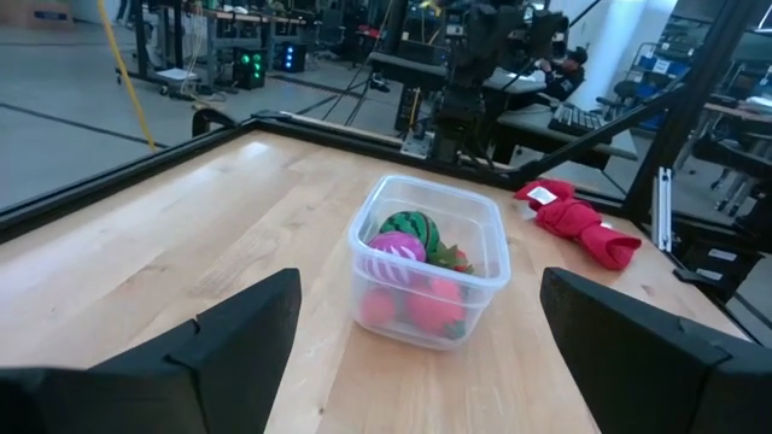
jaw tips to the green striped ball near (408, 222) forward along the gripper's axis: 0.258 m
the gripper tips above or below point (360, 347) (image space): above
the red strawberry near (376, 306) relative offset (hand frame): left: 0.020 m, then down: 0.110 m, then forward: 0.164 m
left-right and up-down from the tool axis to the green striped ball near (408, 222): right: 0.007 m, then down: 0.075 m
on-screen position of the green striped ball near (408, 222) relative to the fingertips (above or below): above
